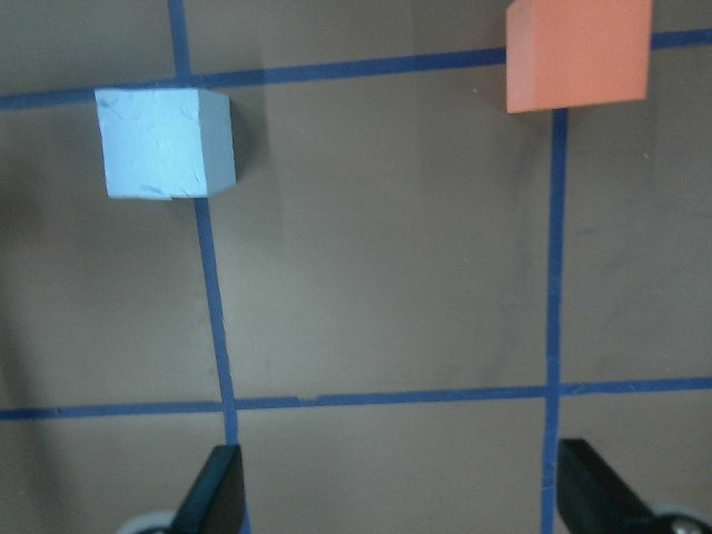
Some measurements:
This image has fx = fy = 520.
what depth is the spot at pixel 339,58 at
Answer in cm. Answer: 33 centimetres
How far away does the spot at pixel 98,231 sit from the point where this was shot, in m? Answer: 0.37 metres
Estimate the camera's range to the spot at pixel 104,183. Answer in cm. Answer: 36 centimetres
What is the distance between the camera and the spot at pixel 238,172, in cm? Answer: 36 centimetres
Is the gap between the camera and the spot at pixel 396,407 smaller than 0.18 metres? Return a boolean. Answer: false
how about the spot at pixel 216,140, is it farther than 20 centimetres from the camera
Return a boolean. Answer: true
